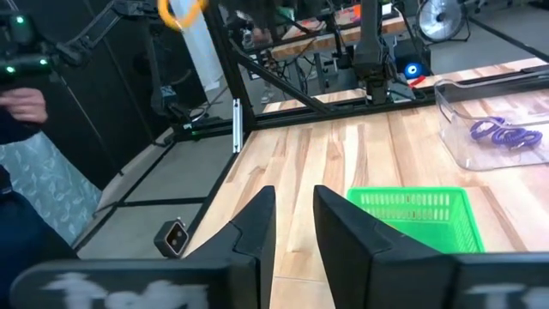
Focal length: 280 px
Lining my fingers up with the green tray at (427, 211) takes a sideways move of 21 centimeters right.
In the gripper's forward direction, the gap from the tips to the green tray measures 24 centimeters.
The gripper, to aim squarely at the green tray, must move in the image down.
